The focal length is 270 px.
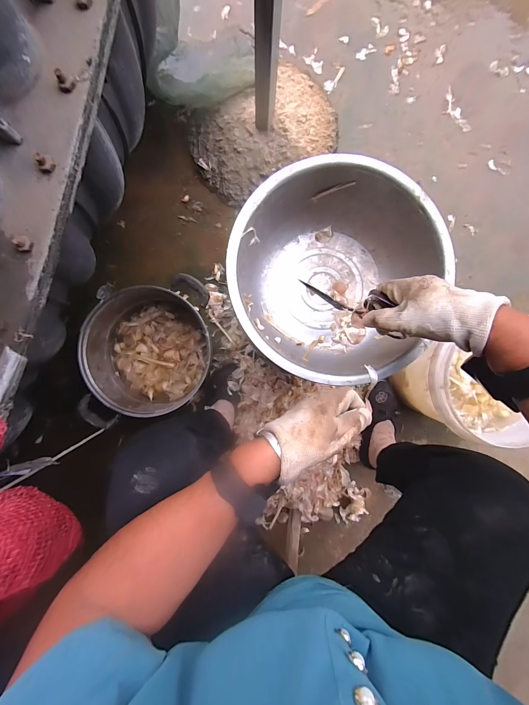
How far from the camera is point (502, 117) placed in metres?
0.772

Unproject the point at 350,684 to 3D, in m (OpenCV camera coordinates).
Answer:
(0.055, 0.212, 0.171)

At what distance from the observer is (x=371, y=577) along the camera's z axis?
14.26 inches

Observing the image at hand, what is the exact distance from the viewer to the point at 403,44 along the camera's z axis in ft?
2.403

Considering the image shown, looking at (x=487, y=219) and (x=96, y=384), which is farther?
(x=487, y=219)

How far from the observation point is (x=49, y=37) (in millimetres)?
261

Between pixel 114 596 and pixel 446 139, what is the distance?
1.136 m

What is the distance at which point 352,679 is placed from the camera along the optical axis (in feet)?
0.573

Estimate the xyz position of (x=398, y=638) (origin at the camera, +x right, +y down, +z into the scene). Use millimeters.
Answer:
(126, 269, 253)

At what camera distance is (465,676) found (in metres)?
0.221

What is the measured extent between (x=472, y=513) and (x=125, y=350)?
2.402 ft

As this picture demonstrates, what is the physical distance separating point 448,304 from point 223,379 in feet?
1.781

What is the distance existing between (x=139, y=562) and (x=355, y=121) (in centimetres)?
102.5

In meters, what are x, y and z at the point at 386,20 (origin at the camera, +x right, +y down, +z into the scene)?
(0.327, -0.894, 0.723)

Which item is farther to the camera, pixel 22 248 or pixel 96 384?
pixel 96 384

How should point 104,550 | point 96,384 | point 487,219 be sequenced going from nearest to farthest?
point 104,550, point 96,384, point 487,219

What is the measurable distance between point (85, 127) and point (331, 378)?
0.388 m

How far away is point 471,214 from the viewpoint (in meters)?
0.749

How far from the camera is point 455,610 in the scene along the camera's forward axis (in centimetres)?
30.6

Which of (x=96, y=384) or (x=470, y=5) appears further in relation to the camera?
(x=470, y=5)

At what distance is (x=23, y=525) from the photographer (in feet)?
0.841

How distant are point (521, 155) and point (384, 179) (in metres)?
0.774

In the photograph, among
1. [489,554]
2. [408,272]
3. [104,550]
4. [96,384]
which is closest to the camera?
[104,550]
